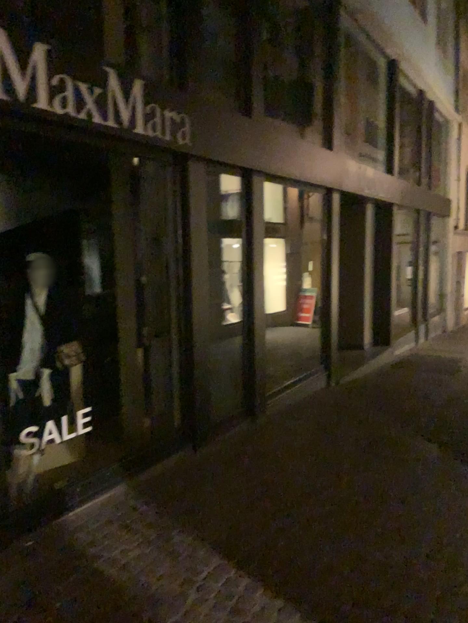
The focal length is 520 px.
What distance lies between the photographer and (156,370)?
4605mm

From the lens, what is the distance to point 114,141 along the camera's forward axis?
348 cm

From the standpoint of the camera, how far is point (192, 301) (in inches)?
171

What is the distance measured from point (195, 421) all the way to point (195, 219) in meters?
1.72

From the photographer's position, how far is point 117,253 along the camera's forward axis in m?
4.66

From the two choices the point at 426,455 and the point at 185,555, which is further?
the point at 426,455

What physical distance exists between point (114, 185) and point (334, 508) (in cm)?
313

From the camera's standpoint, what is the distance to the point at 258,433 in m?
4.94

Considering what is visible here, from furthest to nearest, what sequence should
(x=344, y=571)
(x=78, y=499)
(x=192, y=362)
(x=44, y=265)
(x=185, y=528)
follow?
1. (x=192, y=362)
2. (x=44, y=265)
3. (x=78, y=499)
4. (x=185, y=528)
5. (x=344, y=571)

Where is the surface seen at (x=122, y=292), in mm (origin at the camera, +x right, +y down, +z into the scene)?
(-991, -113, 4652)

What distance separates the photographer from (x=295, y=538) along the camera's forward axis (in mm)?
3062

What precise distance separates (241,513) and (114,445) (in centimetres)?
166

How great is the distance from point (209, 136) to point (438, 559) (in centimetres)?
341

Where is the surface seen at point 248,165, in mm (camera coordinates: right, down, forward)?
(143, -1274, 4770)

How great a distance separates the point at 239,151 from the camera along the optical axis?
461 cm

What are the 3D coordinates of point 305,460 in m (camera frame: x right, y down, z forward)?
(0.59, 1.28, 4.31)

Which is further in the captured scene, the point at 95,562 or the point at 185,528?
the point at 185,528

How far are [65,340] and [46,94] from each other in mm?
1837

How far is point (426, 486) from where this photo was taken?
384 centimetres

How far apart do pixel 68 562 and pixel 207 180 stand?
3.02m

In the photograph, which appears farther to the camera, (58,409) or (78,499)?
(58,409)

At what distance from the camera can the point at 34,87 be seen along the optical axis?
2844 millimetres

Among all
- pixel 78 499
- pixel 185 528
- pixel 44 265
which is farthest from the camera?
pixel 44 265
